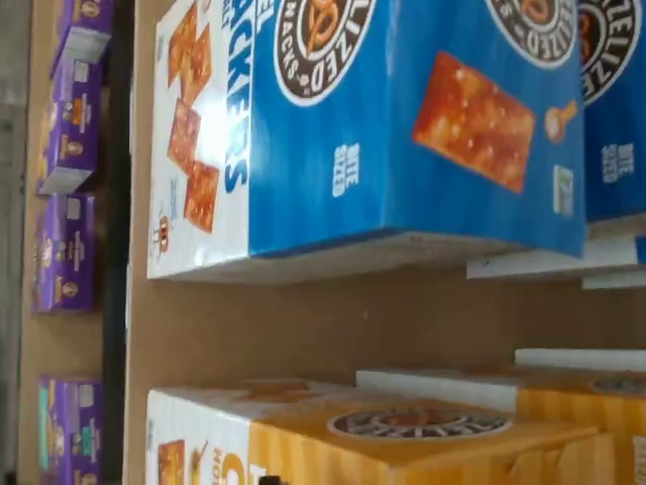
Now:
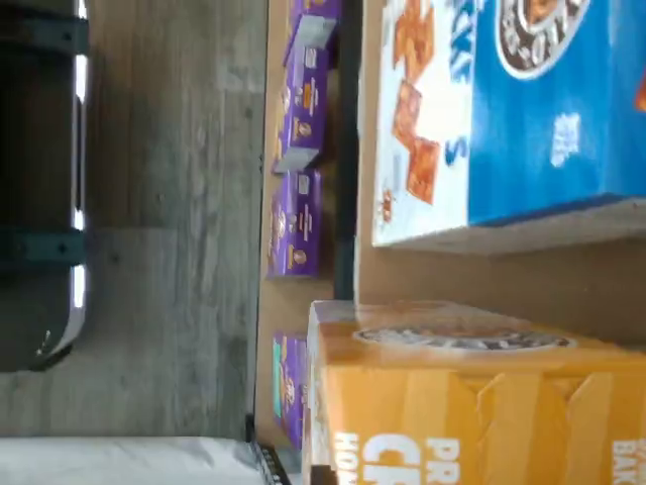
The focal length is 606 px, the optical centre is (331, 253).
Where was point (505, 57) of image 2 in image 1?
[284, 82]
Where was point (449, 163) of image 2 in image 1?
[229, 190]
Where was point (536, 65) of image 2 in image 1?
[315, 92]
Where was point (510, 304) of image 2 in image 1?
[296, 335]
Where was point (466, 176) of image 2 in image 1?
[247, 204]
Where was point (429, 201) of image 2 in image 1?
[209, 230]
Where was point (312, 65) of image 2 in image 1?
[83, 79]
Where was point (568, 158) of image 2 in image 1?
[349, 189]
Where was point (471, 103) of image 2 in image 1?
[251, 128]
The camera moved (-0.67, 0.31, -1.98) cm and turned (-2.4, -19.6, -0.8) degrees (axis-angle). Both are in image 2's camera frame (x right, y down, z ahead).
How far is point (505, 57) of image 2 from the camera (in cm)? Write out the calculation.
Match in image 1: (284, 82)
Lens distortion: small
With the camera's turn undone = (284, 82) rotated by (2.4, 19.6, 0.8) degrees = (499, 49)
Parallax in y = 49 - 57 = -8 px, too small to triangulate
Depth by eye ≈ 20.8 cm
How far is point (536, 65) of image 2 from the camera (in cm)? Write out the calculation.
Match in image 1: (315, 92)
Lens distortion: small
With the camera's turn undone = (315, 92) rotated by (2.4, 19.6, 0.8) degrees = (533, 56)
Parallax in y = 56 - 65 = -9 px, too small to triangulate
Depth by eye ≈ 18.8 cm
